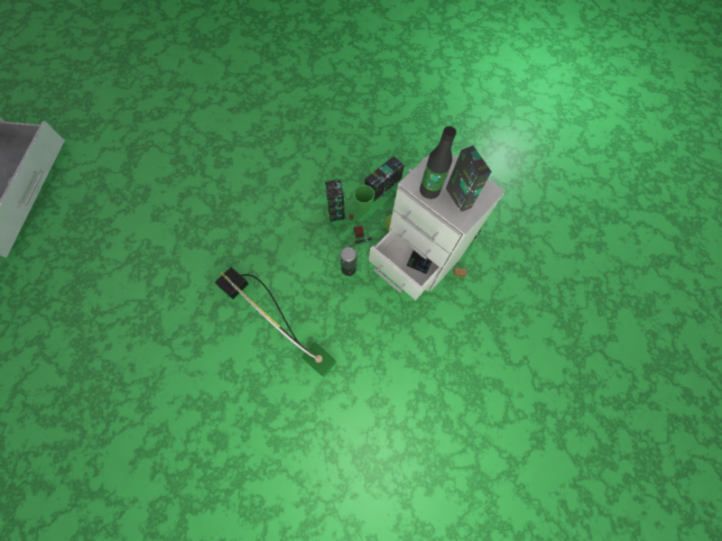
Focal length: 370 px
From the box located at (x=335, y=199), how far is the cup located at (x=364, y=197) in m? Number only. 0.20
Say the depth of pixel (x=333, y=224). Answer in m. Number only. 1.54
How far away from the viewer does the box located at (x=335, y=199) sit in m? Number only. 1.40
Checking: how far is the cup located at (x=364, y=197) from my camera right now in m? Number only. 1.56
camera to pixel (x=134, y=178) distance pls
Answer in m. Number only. 1.61
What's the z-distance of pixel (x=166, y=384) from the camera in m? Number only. 1.29
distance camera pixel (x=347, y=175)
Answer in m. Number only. 1.64
